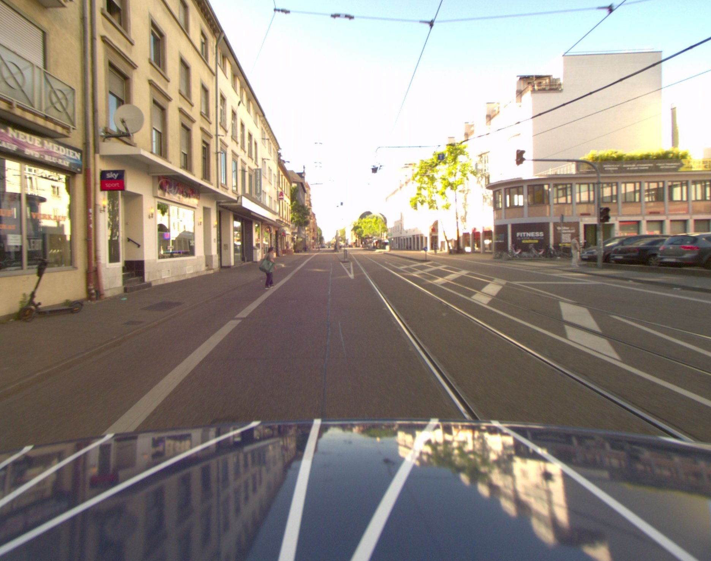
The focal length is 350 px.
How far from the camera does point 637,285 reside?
14.7 m

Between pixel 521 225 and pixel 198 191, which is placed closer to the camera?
pixel 198 191

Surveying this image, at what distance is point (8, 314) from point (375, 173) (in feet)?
53.2

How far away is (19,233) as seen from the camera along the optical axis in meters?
6.14

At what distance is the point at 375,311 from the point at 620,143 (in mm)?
38063

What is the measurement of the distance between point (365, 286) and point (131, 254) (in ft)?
28.4

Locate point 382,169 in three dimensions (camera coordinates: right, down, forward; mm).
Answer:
(1269, -5717, 17596)

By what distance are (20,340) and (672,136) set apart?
48.6 metres

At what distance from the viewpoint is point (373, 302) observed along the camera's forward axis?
33.8 feet

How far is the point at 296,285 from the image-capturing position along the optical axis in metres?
14.5

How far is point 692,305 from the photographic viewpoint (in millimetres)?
10650

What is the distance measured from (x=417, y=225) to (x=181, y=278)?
226 feet

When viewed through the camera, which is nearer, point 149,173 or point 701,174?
point 149,173

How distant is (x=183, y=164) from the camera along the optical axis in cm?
1421

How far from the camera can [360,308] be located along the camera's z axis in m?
9.45

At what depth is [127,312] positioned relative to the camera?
25.9 feet

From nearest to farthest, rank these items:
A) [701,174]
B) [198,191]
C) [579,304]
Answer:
1. [579,304]
2. [198,191]
3. [701,174]

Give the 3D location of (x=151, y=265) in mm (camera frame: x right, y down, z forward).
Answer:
(-7049, -488, 11138)

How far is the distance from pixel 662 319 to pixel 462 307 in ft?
13.5

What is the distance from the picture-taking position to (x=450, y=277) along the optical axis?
58.7 ft

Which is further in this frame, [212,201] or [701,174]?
[701,174]

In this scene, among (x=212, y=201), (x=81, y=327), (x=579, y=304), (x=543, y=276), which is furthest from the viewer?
(x=543, y=276)

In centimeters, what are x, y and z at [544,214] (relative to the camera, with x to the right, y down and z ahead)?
(1470, -540, 2892)
